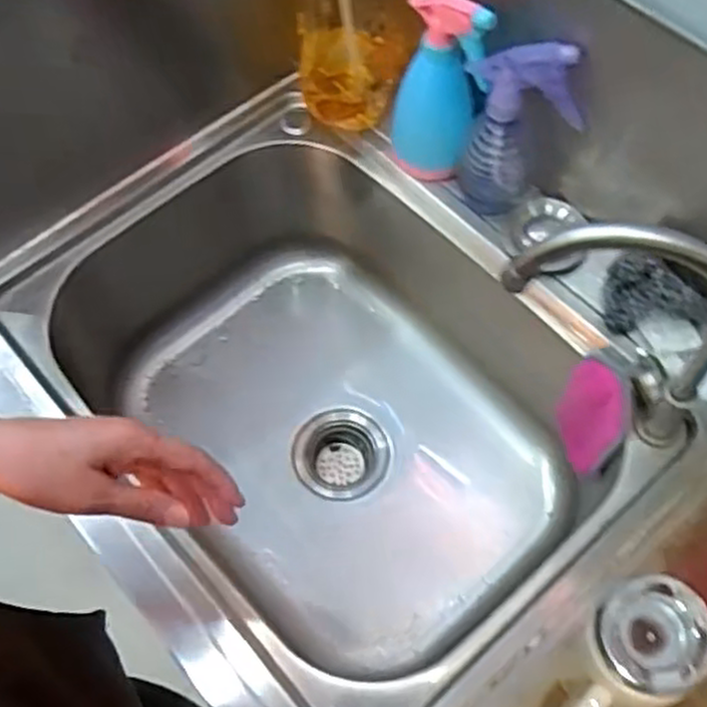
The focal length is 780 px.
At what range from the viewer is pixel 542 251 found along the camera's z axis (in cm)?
51.9

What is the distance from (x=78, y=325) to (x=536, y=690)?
0.578 m

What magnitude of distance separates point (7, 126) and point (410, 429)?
0.540 metres

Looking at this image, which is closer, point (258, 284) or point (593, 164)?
point (593, 164)

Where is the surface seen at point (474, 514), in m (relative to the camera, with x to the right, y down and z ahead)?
(0.134, 0.178, 0.859)

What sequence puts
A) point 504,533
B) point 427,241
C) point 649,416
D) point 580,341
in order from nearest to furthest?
point 649,416
point 580,341
point 504,533
point 427,241

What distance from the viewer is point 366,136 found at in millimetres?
858

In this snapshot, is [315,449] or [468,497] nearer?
[468,497]

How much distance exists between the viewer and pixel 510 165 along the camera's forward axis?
2.481 ft

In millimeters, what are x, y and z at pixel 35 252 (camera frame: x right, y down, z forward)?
(-319, -101, 795)

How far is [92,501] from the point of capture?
0.443m

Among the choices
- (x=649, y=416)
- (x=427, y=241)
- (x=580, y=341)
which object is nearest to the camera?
(x=649, y=416)

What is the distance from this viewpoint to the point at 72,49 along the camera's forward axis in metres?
0.764

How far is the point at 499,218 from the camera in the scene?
805mm

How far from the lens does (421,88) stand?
0.755 meters

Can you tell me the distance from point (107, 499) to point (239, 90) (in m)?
0.555

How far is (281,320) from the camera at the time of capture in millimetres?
1005

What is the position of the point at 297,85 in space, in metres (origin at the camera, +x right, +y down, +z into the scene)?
(-0.062, -0.298, 0.882)

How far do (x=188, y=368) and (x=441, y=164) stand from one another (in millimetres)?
401

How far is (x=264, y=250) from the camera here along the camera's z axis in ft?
3.304

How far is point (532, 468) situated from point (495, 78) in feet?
1.372

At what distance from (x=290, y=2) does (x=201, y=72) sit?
0.118m

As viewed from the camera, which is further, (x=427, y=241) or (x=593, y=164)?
(x=427, y=241)
